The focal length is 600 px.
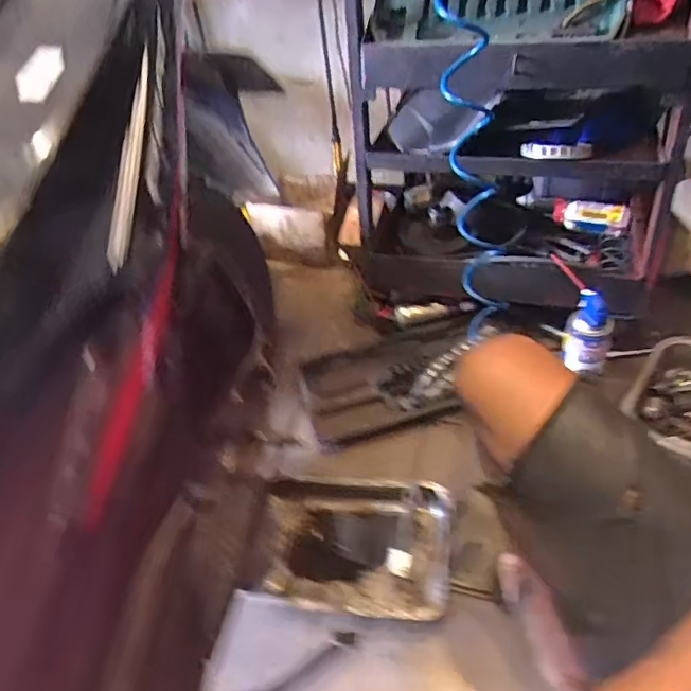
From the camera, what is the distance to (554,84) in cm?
93.5

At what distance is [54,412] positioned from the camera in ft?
1.80

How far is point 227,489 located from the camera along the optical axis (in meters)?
0.72

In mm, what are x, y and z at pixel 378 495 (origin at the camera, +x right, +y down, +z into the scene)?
(54, 243, 982)

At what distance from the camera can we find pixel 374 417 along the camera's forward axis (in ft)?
3.56

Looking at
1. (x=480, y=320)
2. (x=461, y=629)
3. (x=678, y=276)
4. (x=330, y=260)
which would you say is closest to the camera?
(x=461, y=629)

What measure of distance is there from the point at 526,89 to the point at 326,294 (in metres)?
0.65

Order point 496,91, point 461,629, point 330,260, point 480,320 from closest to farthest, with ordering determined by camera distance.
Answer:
point 461,629 → point 496,91 → point 480,320 → point 330,260

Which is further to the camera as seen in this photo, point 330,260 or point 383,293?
point 330,260

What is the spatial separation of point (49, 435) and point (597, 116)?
89.2cm

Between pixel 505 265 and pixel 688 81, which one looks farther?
pixel 505 265

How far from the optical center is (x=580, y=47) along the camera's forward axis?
0.90 m

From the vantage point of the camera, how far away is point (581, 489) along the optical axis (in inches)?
20.93

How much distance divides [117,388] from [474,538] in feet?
1.95

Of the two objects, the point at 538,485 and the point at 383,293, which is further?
the point at 383,293

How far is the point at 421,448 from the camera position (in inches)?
42.72

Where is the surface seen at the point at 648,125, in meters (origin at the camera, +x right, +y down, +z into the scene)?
(0.498, -0.362, 0.974)

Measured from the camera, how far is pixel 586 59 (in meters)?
0.91

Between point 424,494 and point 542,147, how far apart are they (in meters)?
0.60

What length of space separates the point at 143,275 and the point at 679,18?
2.792ft

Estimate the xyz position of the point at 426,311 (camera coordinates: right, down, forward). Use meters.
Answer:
(0.175, -0.075, 1.296)

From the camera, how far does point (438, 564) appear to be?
2.894 ft

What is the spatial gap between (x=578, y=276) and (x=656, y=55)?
37.1 cm
